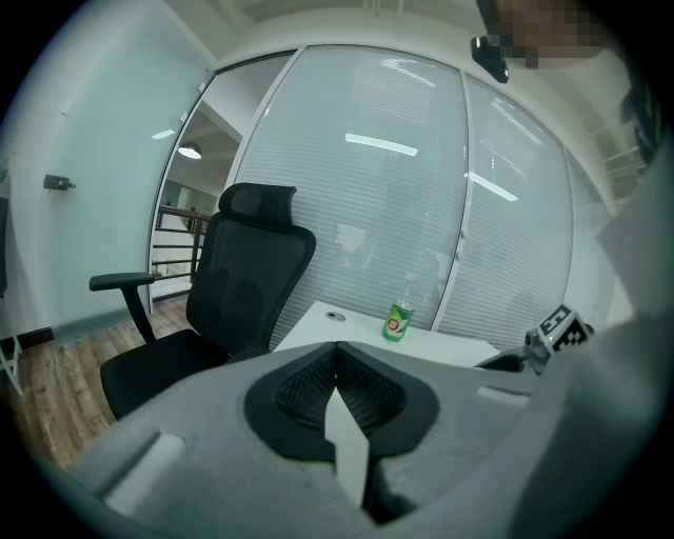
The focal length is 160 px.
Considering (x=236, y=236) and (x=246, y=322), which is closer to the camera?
(x=246, y=322)

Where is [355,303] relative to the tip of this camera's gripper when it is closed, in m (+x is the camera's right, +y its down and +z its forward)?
(0.070, 0.099, 0.537)

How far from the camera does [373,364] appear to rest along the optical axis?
68 millimetres

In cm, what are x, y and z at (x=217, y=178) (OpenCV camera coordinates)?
(-176.9, -132.2, 184.7)

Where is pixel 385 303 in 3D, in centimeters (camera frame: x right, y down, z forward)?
(20.4, 15.1, 63.1)

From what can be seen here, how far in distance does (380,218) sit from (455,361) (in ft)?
1.832

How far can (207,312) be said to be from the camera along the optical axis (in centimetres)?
51.6

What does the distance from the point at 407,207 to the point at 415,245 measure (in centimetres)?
15.7

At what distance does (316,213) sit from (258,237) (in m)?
0.251

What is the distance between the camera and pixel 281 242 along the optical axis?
20.89 inches

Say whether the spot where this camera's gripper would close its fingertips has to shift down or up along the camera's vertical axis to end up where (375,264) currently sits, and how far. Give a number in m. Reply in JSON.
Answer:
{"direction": "up", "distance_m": 0.063}

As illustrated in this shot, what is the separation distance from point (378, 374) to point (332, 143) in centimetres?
80.3

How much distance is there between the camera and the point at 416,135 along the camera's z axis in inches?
21.54

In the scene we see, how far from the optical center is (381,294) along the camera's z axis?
63.0 cm

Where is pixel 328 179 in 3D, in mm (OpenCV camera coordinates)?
(-36, -370, 617)

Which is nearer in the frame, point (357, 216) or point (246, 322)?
point (246, 322)

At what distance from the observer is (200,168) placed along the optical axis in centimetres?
183.7

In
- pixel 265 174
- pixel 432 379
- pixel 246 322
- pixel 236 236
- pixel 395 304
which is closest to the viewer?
pixel 432 379

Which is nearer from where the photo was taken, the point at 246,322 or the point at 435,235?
the point at 246,322

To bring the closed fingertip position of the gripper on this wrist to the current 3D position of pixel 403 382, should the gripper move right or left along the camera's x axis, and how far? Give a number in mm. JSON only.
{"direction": "right", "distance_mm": 18}

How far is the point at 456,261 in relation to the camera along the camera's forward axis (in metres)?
0.564

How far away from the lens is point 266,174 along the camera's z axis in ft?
2.120

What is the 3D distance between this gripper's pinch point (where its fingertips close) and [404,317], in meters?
0.357

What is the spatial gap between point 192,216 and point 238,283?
172.4 centimetres

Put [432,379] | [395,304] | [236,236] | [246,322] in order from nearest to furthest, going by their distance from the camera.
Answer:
[432,379]
[395,304]
[246,322]
[236,236]

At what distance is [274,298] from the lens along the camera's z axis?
0.501 metres

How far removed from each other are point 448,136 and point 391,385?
957mm
